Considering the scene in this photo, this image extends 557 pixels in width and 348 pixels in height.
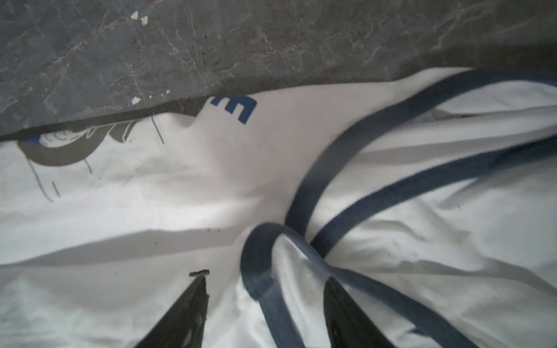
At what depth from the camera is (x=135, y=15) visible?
0.138 meters

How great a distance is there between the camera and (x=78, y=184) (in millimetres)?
149

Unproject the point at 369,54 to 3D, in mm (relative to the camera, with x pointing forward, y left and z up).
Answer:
(137, -72, 79)

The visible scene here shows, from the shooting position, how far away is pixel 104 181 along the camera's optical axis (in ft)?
0.478

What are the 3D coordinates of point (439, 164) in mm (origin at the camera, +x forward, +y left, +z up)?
(128, -113, 6)

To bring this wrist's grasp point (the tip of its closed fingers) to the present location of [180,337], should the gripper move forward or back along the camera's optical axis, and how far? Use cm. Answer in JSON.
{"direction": "back", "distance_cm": 2.8}

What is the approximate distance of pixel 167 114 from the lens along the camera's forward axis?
0.144 m

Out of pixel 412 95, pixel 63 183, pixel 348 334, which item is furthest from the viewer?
pixel 63 183

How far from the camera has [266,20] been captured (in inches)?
5.34

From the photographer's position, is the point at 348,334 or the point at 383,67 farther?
the point at 383,67

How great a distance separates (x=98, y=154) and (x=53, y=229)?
68 mm

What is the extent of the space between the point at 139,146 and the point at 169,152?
0.081 feet

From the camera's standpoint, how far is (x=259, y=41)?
13.8 cm

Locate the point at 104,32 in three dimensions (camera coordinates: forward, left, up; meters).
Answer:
(0.141, 0.117, 0.096)

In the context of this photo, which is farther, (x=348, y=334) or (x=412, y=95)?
(x=412, y=95)

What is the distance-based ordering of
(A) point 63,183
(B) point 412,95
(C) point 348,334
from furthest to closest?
(A) point 63,183 → (B) point 412,95 → (C) point 348,334

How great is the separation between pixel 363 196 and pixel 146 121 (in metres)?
0.166

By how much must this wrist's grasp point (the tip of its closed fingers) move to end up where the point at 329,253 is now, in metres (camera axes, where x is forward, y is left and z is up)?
(0.063, -0.052, -0.009)

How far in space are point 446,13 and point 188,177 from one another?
0.207 metres

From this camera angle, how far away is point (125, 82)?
0.146 metres

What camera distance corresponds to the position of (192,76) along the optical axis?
0.470 feet

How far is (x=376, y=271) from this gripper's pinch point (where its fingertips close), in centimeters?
11.5

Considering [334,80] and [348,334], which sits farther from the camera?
[334,80]

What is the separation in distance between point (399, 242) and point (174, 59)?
21.6 centimetres

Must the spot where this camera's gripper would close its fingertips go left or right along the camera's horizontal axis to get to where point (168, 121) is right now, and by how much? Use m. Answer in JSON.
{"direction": "left", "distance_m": 0.071}

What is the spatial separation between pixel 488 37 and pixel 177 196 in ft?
0.779

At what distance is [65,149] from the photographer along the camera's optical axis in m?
0.152
